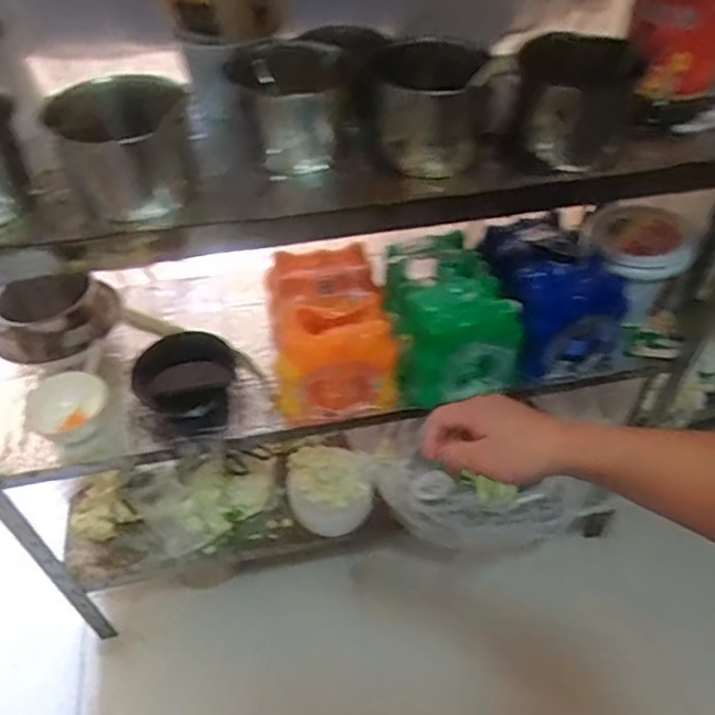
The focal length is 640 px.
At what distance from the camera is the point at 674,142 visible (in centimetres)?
82.5

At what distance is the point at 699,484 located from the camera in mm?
457

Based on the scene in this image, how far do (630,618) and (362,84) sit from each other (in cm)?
115.9

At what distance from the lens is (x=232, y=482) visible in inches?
47.84

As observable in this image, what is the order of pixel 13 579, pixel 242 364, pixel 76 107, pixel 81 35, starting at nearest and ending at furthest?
pixel 76 107 → pixel 81 35 → pixel 242 364 → pixel 13 579

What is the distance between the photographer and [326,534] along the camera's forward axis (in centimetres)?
123.8

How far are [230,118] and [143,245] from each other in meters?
0.229

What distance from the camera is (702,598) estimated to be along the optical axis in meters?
1.260

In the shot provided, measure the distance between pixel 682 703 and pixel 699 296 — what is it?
2.497ft

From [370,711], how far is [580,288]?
95.5 cm

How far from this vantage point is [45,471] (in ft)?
3.075

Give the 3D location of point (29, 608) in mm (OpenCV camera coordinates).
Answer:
(-731, 559, 1424)

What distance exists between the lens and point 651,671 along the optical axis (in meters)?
1.253

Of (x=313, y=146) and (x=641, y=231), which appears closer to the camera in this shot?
(x=313, y=146)

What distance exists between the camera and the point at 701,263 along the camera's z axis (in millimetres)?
1046

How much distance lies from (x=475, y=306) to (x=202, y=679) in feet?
3.162

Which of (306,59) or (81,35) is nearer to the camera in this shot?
(306,59)

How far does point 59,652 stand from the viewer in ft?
4.540

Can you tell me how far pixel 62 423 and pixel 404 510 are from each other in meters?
0.653

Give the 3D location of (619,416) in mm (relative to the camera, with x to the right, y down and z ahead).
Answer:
(558, 126, 1361)

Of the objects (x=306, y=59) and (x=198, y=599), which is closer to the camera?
(x=306, y=59)

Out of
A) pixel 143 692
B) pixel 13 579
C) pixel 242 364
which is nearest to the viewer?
pixel 242 364

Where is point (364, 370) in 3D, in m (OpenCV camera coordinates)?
(0.011, 0.019, 0.938)
